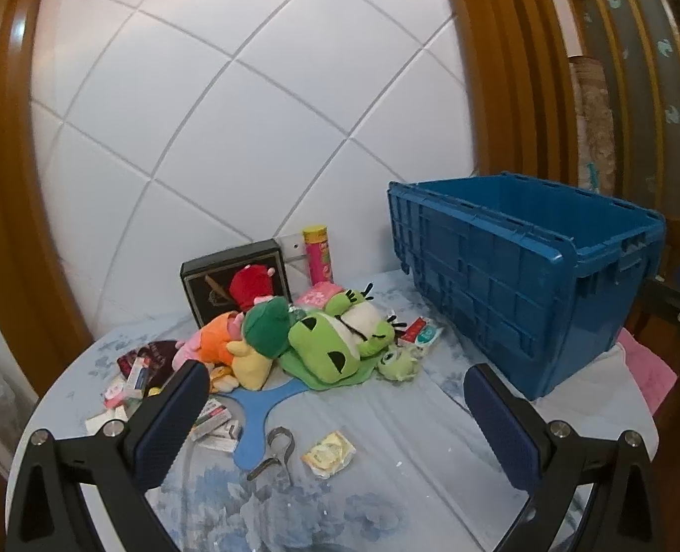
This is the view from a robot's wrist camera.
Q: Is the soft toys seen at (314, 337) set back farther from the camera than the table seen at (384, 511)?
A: Yes.
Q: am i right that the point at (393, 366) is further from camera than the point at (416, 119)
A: No.
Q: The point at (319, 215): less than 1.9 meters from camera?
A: Yes.
